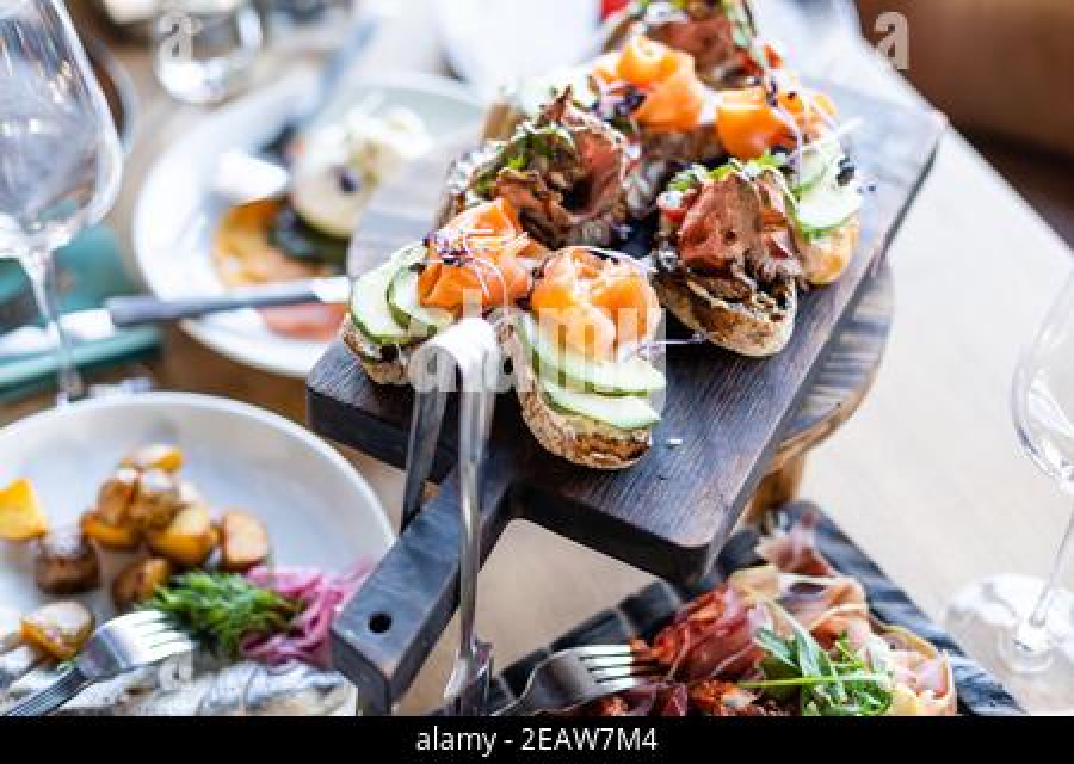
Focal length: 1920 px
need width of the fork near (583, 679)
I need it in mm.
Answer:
around 26 millimetres
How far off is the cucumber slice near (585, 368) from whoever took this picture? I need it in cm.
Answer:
around 85.2 centimetres
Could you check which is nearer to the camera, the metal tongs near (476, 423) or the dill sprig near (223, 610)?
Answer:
the metal tongs
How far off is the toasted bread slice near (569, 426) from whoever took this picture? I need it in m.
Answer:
around 0.851 metres
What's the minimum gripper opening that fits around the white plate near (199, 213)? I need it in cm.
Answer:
around 23.7 centimetres
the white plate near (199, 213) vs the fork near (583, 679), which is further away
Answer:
the white plate
